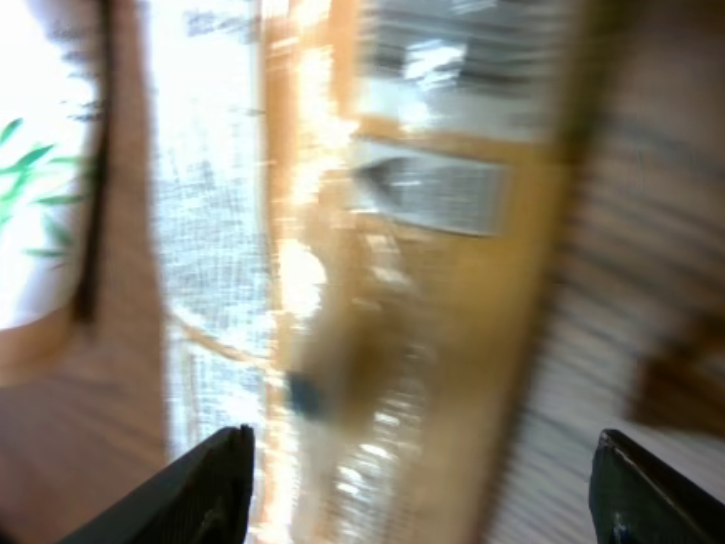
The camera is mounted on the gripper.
**Question:** Is the distance from the camera to the spot at pixel (473, 508) smaller than the distance from the camera to the spot at pixel (576, 82)? (Y/N)
**Answer:** N

**Question:** The spot at pixel (473, 508) to the spot at pixel (576, 82), how far, in cm? Reply in plain English.
**Answer:** 9.9 centimeters or so.

**Question:** Which is the far one, the spot at pixel (676, 171) or the spot at pixel (544, 513)? Reply in plain English.
**Answer:** The spot at pixel (544, 513) lies farther out.

